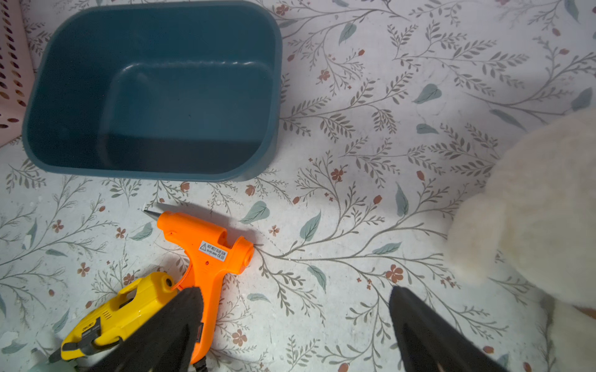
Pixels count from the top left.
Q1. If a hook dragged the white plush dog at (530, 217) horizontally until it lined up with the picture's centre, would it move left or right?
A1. Left

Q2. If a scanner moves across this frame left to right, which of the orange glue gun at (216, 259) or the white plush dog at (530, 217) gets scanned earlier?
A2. The orange glue gun

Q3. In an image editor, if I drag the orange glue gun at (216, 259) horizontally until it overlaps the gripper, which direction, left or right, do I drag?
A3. Right

